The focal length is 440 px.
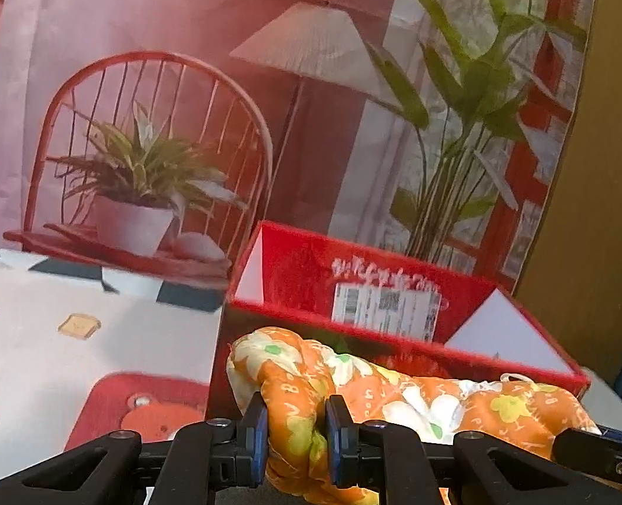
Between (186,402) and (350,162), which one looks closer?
(186,402)

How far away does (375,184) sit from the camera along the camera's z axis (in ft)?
2.31

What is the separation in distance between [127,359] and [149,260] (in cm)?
34.3

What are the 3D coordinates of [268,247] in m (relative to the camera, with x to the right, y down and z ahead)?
(-0.048, -0.006, 0.490)

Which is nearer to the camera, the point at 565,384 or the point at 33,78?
the point at 565,384

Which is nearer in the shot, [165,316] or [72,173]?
[165,316]

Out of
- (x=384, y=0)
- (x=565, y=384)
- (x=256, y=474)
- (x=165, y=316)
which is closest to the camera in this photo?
(x=256, y=474)

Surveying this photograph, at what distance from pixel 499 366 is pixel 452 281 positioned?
0.22 metres

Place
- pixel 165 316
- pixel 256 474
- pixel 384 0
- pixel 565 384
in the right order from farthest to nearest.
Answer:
1. pixel 384 0
2. pixel 165 316
3. pixel 565 384
4. pixel 256 474

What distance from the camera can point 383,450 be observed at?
8.7cm

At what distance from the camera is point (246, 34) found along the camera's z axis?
0.60 m

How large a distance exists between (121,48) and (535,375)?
68.6cm

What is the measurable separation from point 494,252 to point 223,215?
1.595 ft

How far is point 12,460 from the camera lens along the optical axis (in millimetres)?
226

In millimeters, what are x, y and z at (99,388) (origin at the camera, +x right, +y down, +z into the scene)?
(-184, 115, 334)

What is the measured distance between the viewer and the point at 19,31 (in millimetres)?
539

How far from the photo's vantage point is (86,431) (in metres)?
0.28

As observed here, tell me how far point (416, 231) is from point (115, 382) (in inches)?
21.55

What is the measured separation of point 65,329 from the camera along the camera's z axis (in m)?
0.40

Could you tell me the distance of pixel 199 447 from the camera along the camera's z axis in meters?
0.08

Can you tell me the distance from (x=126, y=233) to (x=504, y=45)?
71.7 centimetres

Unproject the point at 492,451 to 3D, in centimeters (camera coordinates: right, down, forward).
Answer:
(3.8, 4.1, 7.9)

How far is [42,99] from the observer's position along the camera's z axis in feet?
1.93
